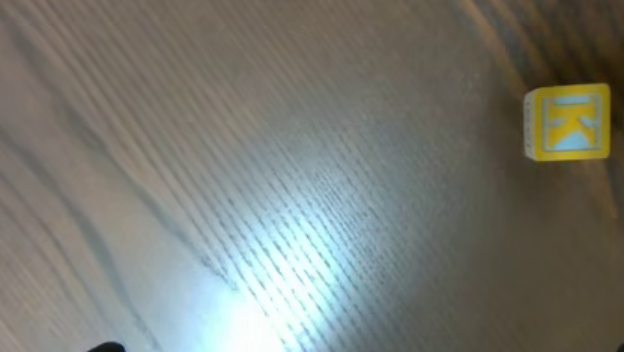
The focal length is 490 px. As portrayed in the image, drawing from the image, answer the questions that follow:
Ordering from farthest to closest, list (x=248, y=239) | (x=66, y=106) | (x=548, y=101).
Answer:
1. (x=66, y=106)
2. (x=248, y=239)
3. (x=548, y=101)

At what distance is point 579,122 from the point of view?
0.618 ft

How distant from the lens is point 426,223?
0.241 meters

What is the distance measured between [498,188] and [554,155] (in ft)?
0.131

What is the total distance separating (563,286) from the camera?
224 millimetres

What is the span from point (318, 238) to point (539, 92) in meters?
0.130

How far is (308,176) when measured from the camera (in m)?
0.257

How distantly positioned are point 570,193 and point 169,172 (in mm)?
210

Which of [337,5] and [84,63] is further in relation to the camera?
[84,63]

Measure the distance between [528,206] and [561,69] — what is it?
6.5 cm

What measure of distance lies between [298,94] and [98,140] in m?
0.122

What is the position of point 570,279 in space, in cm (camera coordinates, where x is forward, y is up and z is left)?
(22.2, -5.0, -12.6)

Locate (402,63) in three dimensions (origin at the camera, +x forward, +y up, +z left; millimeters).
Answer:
(237, 54, -44)

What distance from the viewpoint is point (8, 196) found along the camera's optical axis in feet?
1.038

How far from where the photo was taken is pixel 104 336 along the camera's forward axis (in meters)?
0.307

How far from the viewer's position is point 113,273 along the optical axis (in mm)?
300

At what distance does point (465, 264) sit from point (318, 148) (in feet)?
0.312

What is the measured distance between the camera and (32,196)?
1.021 feet

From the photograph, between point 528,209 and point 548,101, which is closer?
point 548,101

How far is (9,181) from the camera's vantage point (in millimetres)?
315

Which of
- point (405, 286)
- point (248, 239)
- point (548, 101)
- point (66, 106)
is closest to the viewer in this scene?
point (548, 101)

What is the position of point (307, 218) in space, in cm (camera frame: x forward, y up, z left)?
(26.0, -2.3, 0.2)

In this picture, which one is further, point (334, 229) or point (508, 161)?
point (334, 229)
